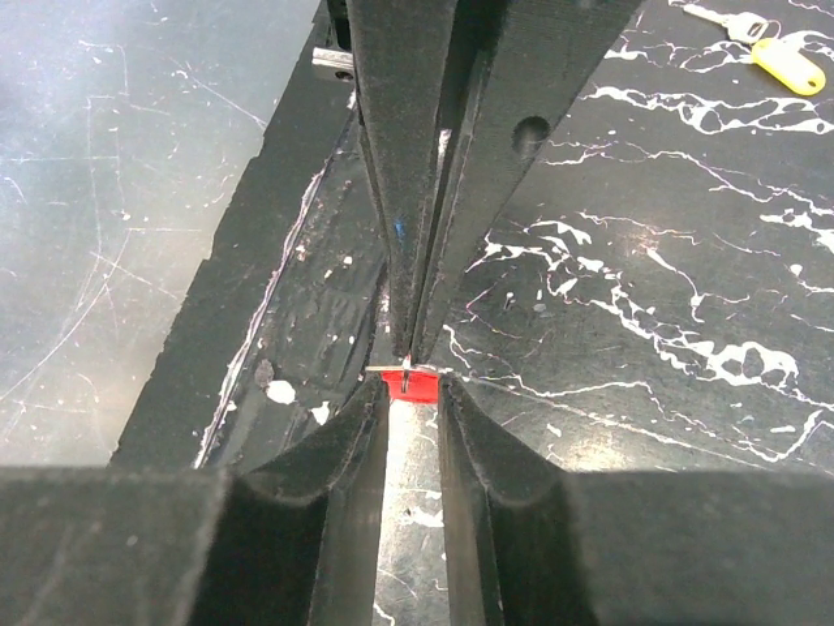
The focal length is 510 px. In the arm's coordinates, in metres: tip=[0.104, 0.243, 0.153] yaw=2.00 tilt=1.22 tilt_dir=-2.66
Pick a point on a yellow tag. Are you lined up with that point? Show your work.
Yellow tag: at (803, 77)
Spot straight below the gripper: (445, 442)
Offset right in the picture: about 0.227 m
Offset up in the picture: about 0.217 m
Picture right, in the arm's axes = (cos(yaw), sin(yaw)) = (cos(2.00), sin(2.00)) = (-0.416, 0.909)
Picture up, in the arm's axes = (-sin(yaw), cos(yaw)) = (-0.909, -0.416)
Move = offset right * picture right + offset up * picture up = 0.227 * (-0.416, 0.909) + 0.217 * (-0.909, -0.416) = (-0.292, 0.116) m
Target = tip + move = (0.104, 0.243) + (-0.292, 0.116) = (-0.188, 0.359) m
Distance to move = sqrt((-0.292)^2 + 0.116^2) = 0.314 m
Lined up (within 0.02 m)? 0.314 >= 0.02, so no
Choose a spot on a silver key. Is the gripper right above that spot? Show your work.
Silver key: at (746, 26)
Spot straight below the gripper: (445, 442)
Offset right in the picture: about 0.203 m
Offset up in the picture: about 0.264 m
Picture right, in the arm's axes = (cos(yaw), sin(yaw)) = (cos(2.00), sin(2.00)) = (-0.416, 0.909)
Picture up, in the arm's axes = (-sin(yaw), cos(yaw)) = (-0.909, -0.416)
Move = offset right * picture right + offset up * picture up = 0.203 * (-0.416, 0.909) + 0.264 * (-0.909, -0.416) = (-0.324, 0.075) m
Target = tip + move = (0.104, 0.243) + (-0.324, 0.075) = (-0.220, 0.318) m
Distance to move = sqrt((-0.324)^2 + 0.075^2) = 0.333 m
Lined up (within 0.02 m)? 0.333 >= 0.02, so no
